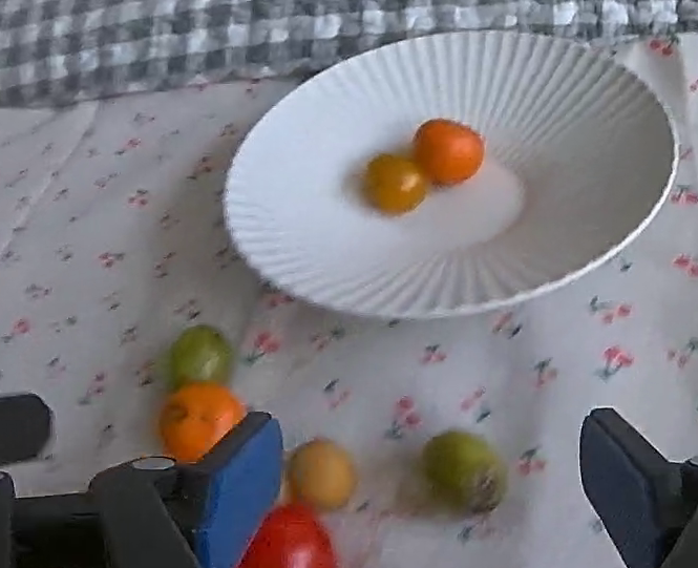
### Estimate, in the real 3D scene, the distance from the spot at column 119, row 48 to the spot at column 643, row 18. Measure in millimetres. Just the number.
359

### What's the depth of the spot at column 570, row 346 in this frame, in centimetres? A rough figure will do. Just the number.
31

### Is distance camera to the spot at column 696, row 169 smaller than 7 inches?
No

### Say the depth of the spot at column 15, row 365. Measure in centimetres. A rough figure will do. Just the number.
38

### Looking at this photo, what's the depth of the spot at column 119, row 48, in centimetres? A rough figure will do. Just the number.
53

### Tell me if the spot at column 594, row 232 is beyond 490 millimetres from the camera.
No

